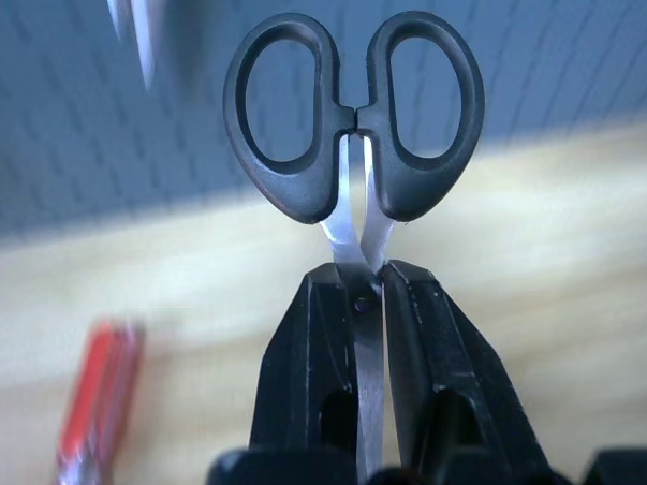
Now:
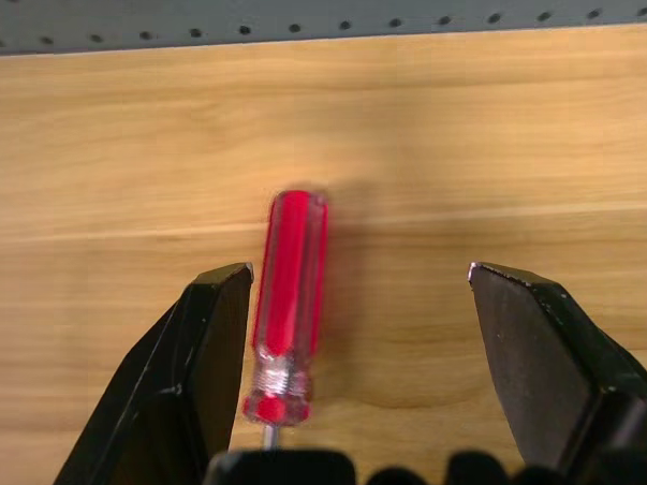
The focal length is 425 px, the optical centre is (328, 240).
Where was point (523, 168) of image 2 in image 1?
hidden
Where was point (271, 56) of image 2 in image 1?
[133, 242]
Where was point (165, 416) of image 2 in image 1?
on the gripper
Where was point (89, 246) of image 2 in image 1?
out of view
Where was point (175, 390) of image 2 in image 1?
on the gripper
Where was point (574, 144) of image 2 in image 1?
hidden
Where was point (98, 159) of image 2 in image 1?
out of view
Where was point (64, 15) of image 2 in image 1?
out of view
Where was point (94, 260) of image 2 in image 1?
out of view
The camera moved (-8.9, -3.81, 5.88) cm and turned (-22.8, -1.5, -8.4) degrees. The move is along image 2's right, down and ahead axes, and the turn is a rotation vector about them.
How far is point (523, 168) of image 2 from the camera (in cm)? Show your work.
In image 1: hidden, so can't triangulate
Depth by eye ≈ 17.6 cm
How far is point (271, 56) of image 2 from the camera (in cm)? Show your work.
In image 1: (133, 242)
Lens distortion: small
Without the rotation = (133, 242) rotated by (22.8, 1.5, 8.4) degrees = (143, 34)
Shift in x = 143 − 271 = -128 px
Pixels from centre = 143 − 328 = -185 px
Depth = (focal length × move right − pixels from centre × move ahead) ÷ shift = (425 × (-8.9) − (-185) × 5.88) ÷ (-128) = (-3782.5 − (-1087.8)) ÷ (-128) = -2694.7 ÷ (-128) = 21.1 cm
